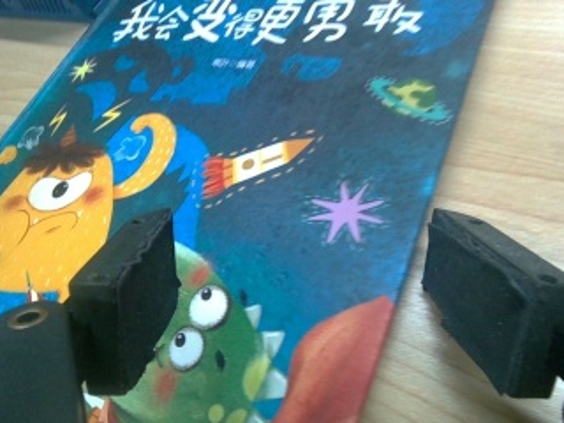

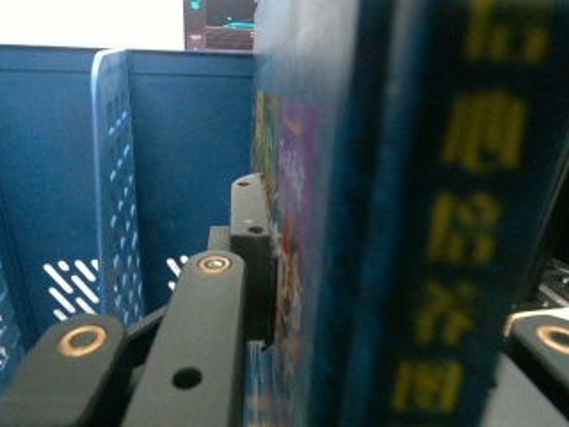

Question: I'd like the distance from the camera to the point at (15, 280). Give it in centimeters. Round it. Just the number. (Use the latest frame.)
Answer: 24

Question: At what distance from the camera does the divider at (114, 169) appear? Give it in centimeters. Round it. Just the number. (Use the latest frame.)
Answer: 17

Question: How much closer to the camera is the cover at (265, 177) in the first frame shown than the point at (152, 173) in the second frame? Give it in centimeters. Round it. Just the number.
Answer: 11

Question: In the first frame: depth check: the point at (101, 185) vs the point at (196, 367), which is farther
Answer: point at (101, 185)

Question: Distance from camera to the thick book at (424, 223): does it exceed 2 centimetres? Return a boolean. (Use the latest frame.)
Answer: True

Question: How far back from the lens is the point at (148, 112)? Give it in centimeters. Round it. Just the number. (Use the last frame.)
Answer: 22

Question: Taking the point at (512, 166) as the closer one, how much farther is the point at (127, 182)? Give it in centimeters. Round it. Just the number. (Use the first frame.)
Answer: 3

